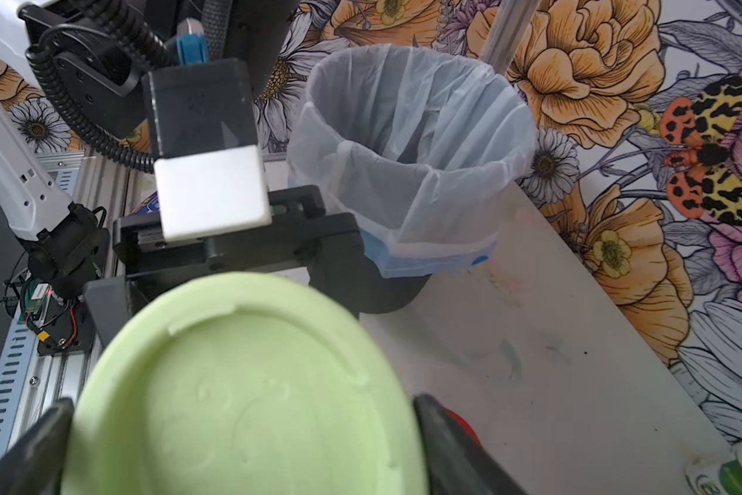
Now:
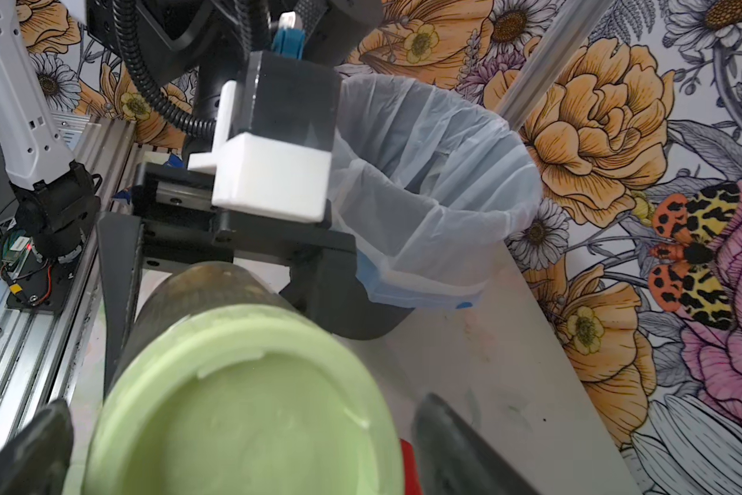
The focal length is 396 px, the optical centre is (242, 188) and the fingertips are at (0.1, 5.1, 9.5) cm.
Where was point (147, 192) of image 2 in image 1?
[130, 246]
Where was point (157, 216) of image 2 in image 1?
[153, 265]
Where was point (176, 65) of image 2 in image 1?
[132, 107]
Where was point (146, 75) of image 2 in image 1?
[90, 127]
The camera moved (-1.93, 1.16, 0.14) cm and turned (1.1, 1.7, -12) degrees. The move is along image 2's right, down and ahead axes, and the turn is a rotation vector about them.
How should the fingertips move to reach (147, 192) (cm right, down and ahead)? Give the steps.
In image 1: (130, 246)
Lens distortion: small
Without the rotation = (130, 246) rotated by (-1.1, -1.7, 12) degrees = (106, 228)
Parallax in x = 106 - 147 = -41 px
Pixels from centre = 106 - 242 = -136 px
Depth = (focal length * move right - pixels from centre * move ahead) / parallax = (396 * (-1.93) - (-136) * 0.14) / (-41) = (-764.28 - (-19.04)) / (-41) = -745.24 / (-41) = 18.2 cm
Right of the camera = (x - centre x) * depth / focal length = (147 - 242) * 18.2 / 396 = -4.4 cm
Down from the camera = (y - centre y) * depth / focal length = (192 - 188) * 18.2 / 396 = 0.2 cm
From the fingertips = (right, down, depth) - fingertips = (-4.4, 0.2, 18.2) - (0.1, 5.1, 9.5) = (-4.5, -4.9, 8.7) cm
If I closed now, would that point be between the fingertips? no
